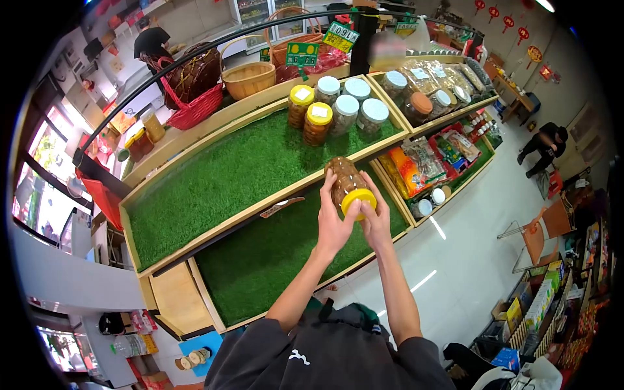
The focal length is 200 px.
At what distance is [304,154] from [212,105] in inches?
16.60

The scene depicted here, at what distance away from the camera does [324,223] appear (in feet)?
1.316

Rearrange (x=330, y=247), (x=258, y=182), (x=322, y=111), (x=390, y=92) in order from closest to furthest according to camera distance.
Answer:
(x=330, y=247), (x=322, y=111), (x=258, y=182), (x=390, y=92)

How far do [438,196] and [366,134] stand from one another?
0.562 m

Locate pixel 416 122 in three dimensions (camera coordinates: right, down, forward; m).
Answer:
(0.387, -0.324, 0.678)

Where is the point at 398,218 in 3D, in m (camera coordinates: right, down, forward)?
(0.431, 0.074, 1.018)

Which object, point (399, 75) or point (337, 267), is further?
point (337, 267)

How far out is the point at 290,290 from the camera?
40.1 cm

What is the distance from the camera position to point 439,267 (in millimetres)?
1681

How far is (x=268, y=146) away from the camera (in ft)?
2.148

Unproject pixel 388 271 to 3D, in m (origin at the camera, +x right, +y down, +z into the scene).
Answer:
(0.154, 0.147, 0.406)

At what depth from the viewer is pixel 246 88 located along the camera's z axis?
65.1 centimetres

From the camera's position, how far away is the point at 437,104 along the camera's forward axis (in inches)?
24.75

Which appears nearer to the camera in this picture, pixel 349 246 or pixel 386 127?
pixel 386 127

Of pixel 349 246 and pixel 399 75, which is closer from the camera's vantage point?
pixel 399 75

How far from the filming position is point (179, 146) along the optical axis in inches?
27.00

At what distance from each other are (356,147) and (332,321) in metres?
0.585

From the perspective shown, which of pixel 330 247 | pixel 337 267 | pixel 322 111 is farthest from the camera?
pixel 337 267

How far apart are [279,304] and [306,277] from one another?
0.092 metres

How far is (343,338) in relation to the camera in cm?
37.4

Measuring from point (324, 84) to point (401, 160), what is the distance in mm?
650

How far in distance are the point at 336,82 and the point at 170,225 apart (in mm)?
736

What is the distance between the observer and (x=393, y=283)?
1.295 feet
